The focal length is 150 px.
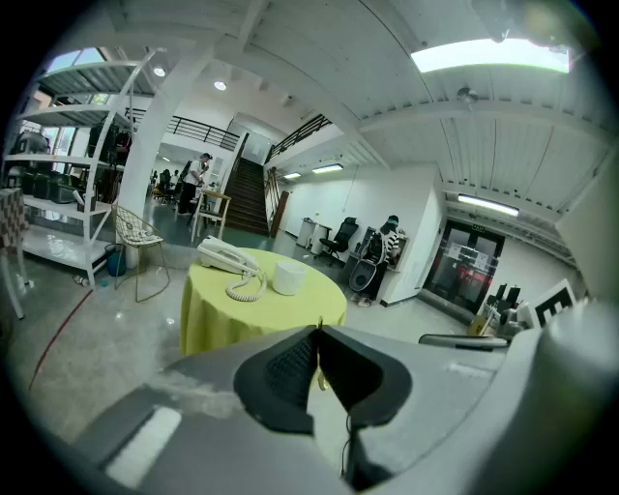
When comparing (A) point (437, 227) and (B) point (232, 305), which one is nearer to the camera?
(B) point (232, 305)

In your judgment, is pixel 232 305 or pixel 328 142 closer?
pixel 232 305

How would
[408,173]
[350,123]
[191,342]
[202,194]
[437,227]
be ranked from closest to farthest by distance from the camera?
[191,342] → [202,194] → [350,123] → [408,173] → [437,227]

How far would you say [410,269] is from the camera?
251.3cm

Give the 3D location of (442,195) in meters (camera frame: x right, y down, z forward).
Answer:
(2.851, -1.210, 2.470)

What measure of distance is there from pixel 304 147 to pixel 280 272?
3.708 m

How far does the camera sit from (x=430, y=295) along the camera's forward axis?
362.5 cm

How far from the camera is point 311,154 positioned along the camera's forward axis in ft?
10.349

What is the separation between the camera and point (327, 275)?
2.729 metres

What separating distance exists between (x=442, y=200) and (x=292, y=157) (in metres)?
3.878

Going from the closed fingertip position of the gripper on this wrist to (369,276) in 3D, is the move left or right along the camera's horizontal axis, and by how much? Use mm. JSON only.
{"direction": "right", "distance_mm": 808}

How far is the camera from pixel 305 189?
4698 millimetres

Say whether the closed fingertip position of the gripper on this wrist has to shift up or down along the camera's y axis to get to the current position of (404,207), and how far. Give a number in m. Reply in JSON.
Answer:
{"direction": "up", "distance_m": 0.846}

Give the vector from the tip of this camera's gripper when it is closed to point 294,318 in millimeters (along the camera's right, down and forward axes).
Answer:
(-53, 118, 237)

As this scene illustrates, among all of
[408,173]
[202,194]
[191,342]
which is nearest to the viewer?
[191,342]

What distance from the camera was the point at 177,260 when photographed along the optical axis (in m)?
1.320

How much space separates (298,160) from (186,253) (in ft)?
12.276

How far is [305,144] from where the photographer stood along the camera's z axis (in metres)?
3.079

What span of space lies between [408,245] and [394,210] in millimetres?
718

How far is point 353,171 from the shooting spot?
3307 millimetres

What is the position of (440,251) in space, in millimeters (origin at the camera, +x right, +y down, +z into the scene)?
(3807, 33, 3534)

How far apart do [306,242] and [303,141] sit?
103.54 inches

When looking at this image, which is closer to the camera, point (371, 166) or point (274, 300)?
point (274, 300)

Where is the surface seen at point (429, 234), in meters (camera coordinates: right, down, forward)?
(2.466, -0.344, 2.583)

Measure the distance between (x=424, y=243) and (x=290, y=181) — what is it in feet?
15.381

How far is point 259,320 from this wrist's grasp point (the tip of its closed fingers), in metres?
0.243

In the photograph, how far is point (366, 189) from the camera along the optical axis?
2.994 meters
